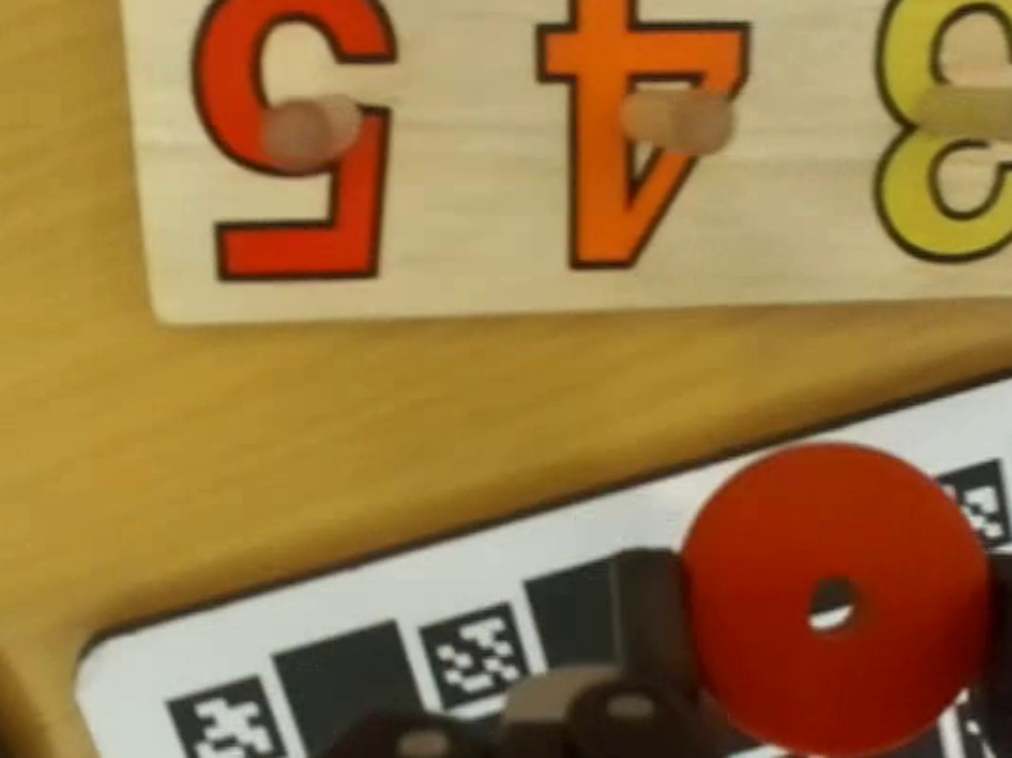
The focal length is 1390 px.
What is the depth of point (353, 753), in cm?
11.8
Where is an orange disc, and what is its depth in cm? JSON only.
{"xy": [832, 554], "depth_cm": 15.4}
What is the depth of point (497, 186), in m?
0.186
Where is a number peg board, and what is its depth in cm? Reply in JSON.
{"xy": [453, 23], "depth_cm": 18.0}
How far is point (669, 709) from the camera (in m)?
0.126
